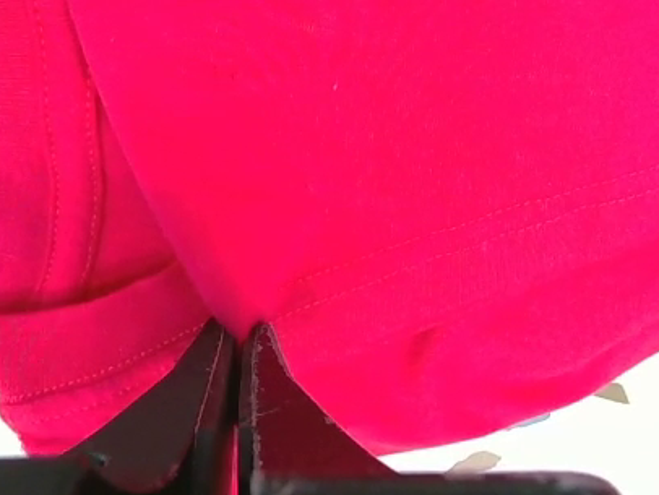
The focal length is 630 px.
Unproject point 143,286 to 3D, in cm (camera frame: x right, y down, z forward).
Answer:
(-4.2, 0.9, 14.1)

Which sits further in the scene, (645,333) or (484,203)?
(645,333)

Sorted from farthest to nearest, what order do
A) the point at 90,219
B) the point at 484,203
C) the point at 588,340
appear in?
the point at 588,340 > the point at 484,203 > the point at 90,219

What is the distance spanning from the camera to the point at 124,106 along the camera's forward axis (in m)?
0.122

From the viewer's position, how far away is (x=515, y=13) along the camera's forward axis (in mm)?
139

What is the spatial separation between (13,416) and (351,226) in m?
0.090

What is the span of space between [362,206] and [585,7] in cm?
6.6

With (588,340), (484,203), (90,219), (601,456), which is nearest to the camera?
(90,219)

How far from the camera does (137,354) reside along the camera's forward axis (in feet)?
0.475

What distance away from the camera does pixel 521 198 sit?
0.160 meters

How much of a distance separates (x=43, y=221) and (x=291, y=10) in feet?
0.219

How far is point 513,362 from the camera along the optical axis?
0.590 ft

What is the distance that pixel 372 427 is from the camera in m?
0.185

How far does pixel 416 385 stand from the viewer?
0.179 meters

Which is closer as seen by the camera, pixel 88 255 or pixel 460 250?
pixel 88 255

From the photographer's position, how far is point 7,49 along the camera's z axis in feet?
0.369

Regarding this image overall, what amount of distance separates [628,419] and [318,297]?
0.476ft

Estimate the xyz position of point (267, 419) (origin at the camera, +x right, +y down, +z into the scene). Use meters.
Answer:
(-0.009, 0.024, 0.087)

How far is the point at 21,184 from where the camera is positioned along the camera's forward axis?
0.123m

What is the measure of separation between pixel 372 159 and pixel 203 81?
43 mm

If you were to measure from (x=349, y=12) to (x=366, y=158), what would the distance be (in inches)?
1.28

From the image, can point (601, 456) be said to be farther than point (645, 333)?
Yes

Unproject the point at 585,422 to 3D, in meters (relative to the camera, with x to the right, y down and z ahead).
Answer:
(0.089, 0.061, 0.231)
